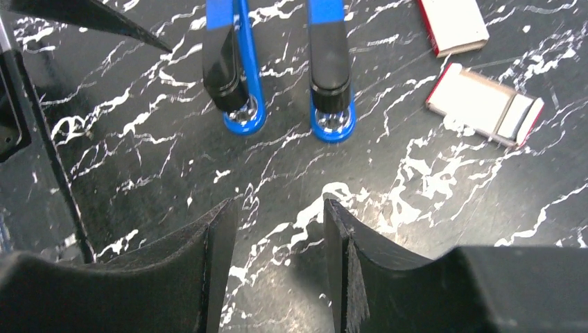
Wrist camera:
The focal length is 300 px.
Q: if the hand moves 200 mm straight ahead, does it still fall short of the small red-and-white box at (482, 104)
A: no
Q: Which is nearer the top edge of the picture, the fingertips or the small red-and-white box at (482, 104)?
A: The small red-and-white box at (482, 104) is nearer the top of the picture than the fingertips.
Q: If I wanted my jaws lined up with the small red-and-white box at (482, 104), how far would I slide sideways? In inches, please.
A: 6.1 in to the right, more or less.
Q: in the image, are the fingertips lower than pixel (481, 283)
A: No.
